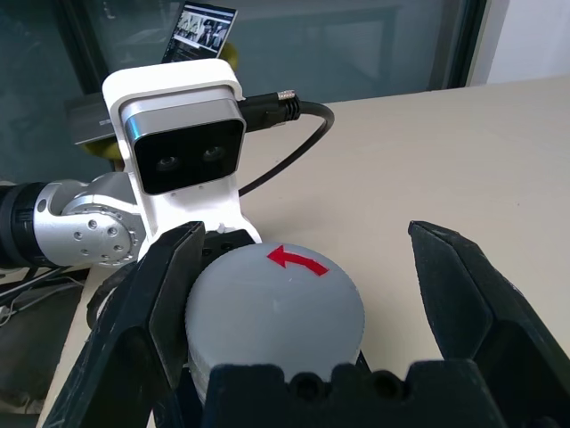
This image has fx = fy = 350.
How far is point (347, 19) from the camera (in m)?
1.200
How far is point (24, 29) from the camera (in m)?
1.047
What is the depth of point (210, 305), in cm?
9.5
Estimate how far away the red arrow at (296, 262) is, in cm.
11.0
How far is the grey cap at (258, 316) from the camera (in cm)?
9.9
